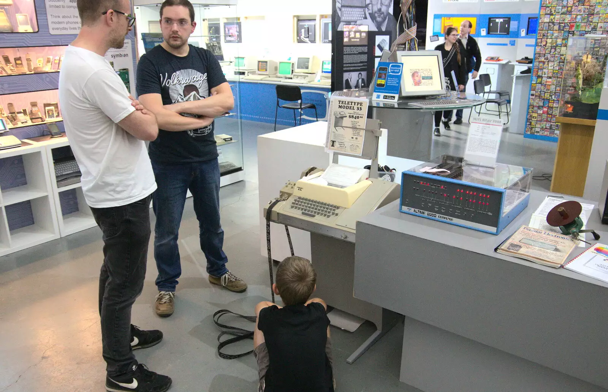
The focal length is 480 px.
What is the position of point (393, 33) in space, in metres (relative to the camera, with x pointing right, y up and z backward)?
(0.85, 1.54, -4.53)

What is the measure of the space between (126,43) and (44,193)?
1.51 m

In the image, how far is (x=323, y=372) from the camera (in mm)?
1800

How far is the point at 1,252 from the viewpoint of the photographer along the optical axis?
3551mm

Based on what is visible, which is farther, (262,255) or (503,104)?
(503,104)

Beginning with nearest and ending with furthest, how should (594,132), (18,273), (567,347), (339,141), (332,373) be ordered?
(567,347), (332,373), (339,141), (18,273), (594,132)

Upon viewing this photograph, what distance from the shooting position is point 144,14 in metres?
4.51

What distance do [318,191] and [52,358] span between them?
1589 mm

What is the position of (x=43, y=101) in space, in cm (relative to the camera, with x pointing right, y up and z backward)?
(-214, 77, -391)

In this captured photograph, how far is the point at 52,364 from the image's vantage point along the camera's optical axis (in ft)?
7.77

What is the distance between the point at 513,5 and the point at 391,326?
694 cm

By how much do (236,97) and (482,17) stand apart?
496 centimetres

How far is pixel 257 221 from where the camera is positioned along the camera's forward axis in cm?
420

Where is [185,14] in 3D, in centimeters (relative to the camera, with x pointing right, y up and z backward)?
(-61, 94, -245)

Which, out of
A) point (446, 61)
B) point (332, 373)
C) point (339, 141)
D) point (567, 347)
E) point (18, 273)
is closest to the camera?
point (567, 347)

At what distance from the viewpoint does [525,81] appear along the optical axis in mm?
7438

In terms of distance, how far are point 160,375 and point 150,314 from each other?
2.14ft

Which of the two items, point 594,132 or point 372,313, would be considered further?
point 594,132

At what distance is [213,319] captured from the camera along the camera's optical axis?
2.69 metres

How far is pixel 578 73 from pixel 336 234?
12.5 feet

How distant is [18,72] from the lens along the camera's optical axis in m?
3.69

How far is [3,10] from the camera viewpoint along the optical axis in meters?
3.49

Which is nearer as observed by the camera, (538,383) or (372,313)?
(538,383)
